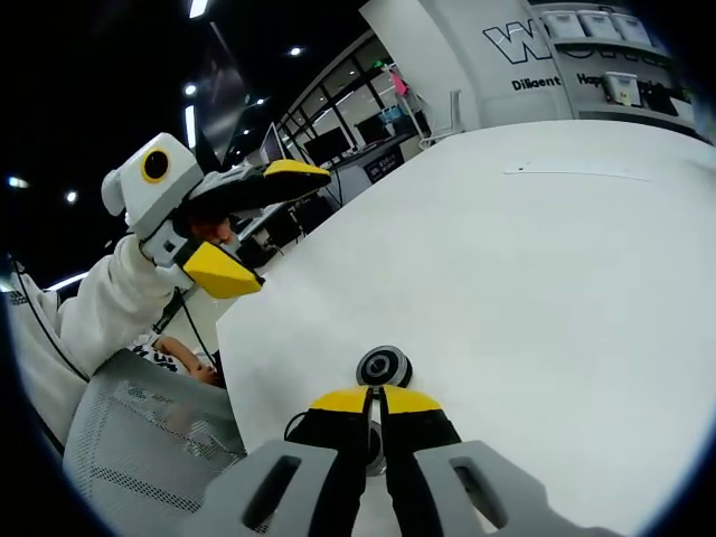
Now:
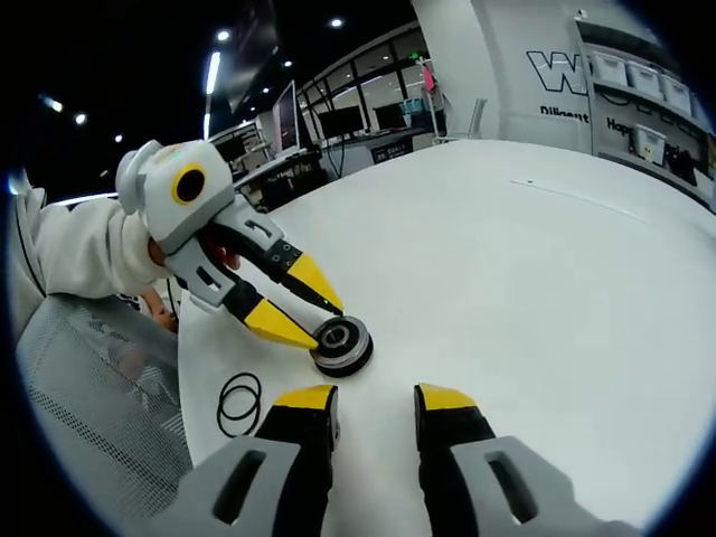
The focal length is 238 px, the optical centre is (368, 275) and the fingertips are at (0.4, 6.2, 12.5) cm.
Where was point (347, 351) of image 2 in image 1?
[390, 378]
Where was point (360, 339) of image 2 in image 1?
[400, 364]
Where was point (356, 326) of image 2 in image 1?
[394, 353]
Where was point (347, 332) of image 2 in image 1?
[387, 361]
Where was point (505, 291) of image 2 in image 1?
[518, 286]
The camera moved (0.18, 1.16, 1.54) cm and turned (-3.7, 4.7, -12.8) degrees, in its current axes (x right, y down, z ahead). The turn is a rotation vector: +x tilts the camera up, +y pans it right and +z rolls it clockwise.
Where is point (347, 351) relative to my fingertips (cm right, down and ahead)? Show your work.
In image 1: (390, 378)
Lens distortion: small
Without the rotation = (390, 378) rotated by (3.7, -4.7, 12.8) degrees = (349, 360)
Parallax in y = 360 - 351 = 9 px, too small to triangulate
Estimated depth ≈ 14.2 cm
Right of the camera ≈ -1.3 cm
Down from the camera ≈ 4.8 cm
Offset = (right, down, depth) - fingertips = (-1.3, 4.8, 14.2) - (0.4, 6.2, 12.5) = (-1.7, -1.4, 1.7) cm
If I closed now, would that point be between the fingertips? no
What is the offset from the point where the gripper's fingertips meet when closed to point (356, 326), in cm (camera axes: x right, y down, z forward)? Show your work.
In image 1: (394, 353)
Lens distortion: small
Without the rotation = (394, 353) rotated by (3.7, -4.7, 12.8) degrees = (358, 338)
Parallax in y = 338 - 326 = 12 px
Pixels from centre = 338 - 275 = 63 px
Depth = (focal length * move down - pixels from centre * move ahead) / parallax = (238 * 1.16 - 63 * 1.54) / 12 = (276.08 - 97.02) / 12 = 179.06 / 12 = 14.9 cm
Right of the camera = (x - centre x) * depth / focal length = (356 - 368) * 14.9 / 238 = -0.8 cm
Down from the camera = (y - centre y) * depth / focal length = (326 - 275) * 14.9 / 238 = 3.2 cm
Offset = (right, down, depth) - fingertips = (-0.8, 3.2, 14.9) - (0.4, 6.2, 12.5) = (-1.2, -3.0, 2.4) cm
If I closed now, would that point be between the fingertips? no
